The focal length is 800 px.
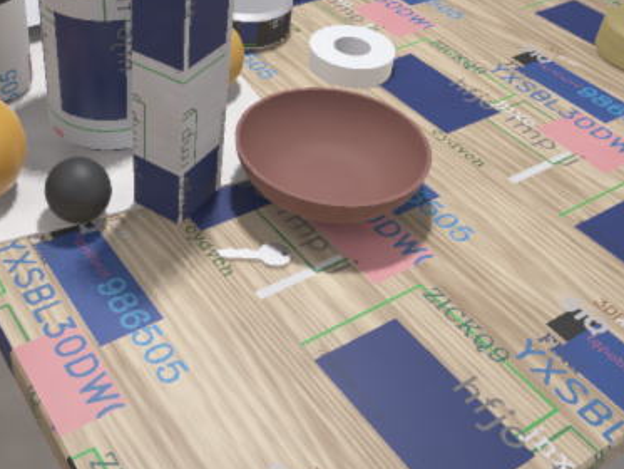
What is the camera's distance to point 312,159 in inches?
22.82

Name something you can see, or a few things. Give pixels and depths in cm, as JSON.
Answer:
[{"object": "key", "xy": [263, 255], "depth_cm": 50.7}, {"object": "ball", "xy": [77, 190], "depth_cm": 47.7}]

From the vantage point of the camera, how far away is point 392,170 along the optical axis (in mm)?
568

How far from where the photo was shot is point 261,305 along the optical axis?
0.48 m

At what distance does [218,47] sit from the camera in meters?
0.46

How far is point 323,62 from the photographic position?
66.1 cm

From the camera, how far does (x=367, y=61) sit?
0.67 m

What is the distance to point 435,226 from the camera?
21.81 inches
